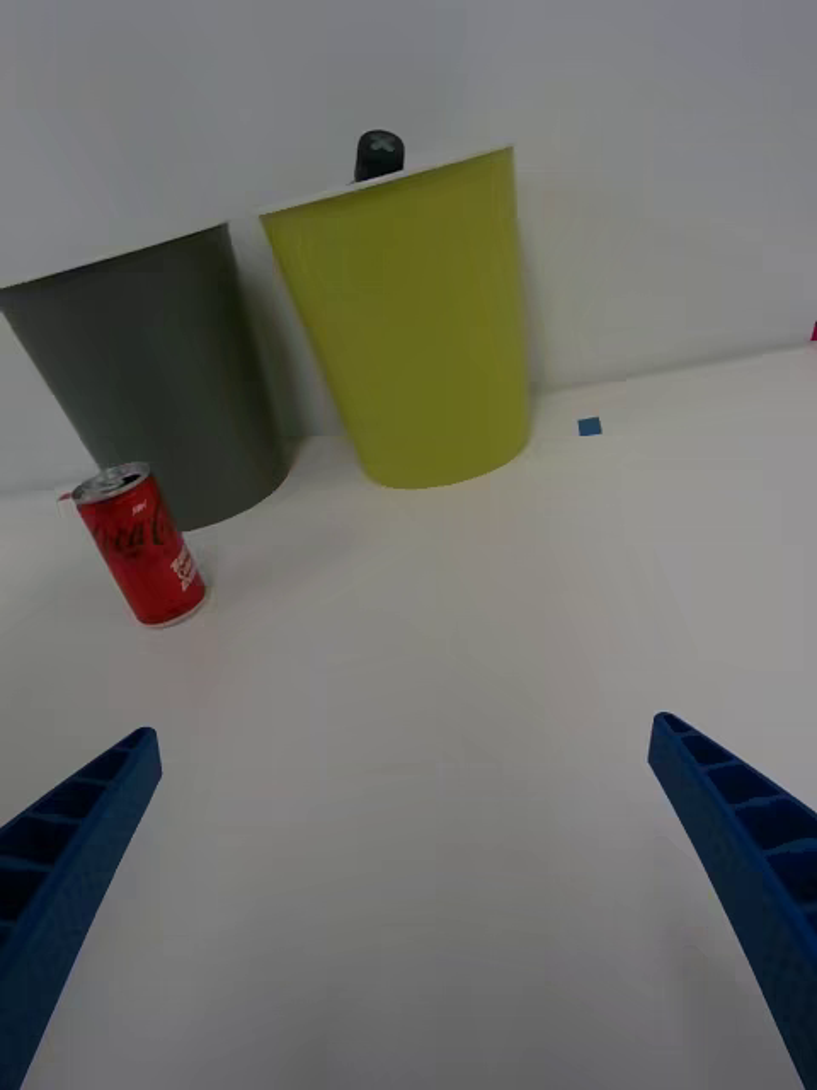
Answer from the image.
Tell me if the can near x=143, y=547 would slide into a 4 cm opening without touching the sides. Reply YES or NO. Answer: NO.
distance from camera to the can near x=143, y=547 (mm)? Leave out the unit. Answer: 431
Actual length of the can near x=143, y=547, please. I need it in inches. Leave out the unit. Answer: 4.4
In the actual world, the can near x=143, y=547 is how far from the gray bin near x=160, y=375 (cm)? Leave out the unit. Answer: 16.2
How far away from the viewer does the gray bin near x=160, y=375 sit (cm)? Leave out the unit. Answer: 51.9
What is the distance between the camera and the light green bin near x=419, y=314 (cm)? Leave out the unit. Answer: 47.5
